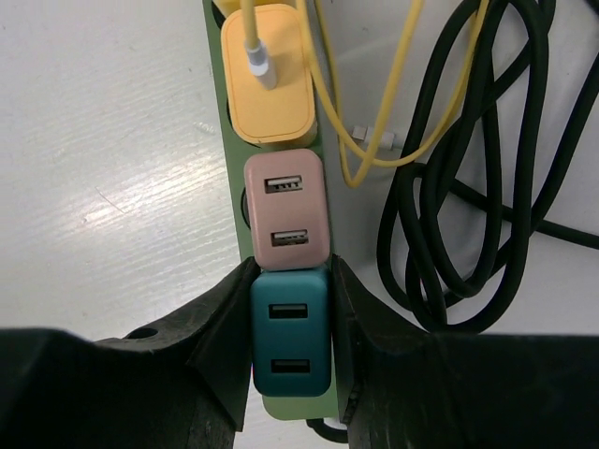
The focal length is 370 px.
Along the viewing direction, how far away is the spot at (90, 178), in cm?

19.6 cm

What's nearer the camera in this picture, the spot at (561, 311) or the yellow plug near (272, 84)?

the yellow plug near (272, 84)

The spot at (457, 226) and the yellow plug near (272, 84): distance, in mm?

130 mm

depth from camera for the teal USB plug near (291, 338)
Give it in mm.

115 mm

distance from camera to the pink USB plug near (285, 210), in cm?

11.4 cm

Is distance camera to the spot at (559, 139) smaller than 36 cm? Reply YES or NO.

YES

